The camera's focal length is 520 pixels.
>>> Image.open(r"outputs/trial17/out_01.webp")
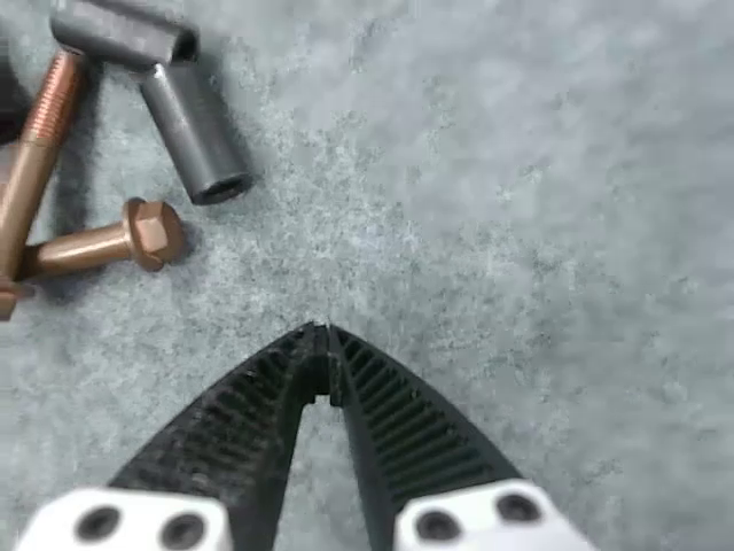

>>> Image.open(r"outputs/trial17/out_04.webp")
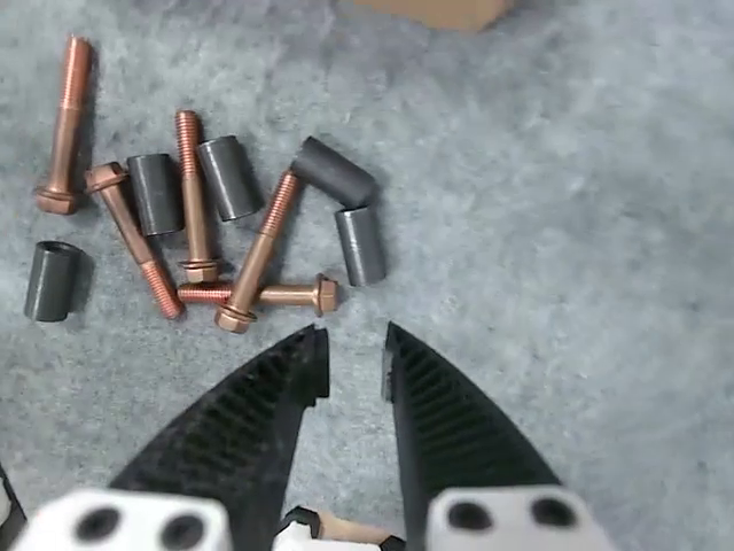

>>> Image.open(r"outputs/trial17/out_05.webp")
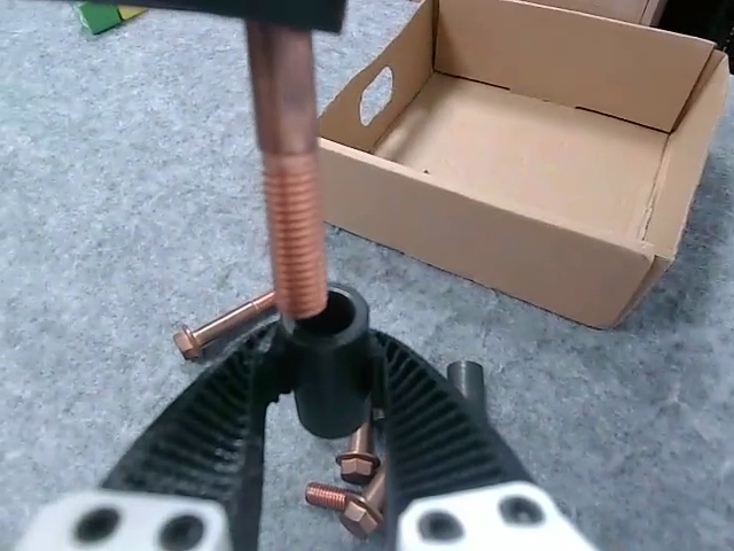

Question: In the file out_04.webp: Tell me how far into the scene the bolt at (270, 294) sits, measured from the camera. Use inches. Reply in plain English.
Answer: The depth is 9.3 inches.

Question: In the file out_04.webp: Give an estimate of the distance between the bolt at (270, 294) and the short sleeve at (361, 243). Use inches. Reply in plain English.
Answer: About 1.9 inches, straight-line.

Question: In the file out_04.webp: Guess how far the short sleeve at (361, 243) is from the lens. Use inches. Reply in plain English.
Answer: It's roughly 8.9 inches from the lens.

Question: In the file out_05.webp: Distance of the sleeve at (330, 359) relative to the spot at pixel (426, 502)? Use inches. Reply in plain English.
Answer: ~1.7 inches

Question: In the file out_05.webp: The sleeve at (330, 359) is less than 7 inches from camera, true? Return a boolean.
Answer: true

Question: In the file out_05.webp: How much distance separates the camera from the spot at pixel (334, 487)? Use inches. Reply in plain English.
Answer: Roughly 9.1 inches.

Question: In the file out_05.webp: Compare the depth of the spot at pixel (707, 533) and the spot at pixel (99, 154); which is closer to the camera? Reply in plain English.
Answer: The spot at pixel (707, 533) is closer to the camera.

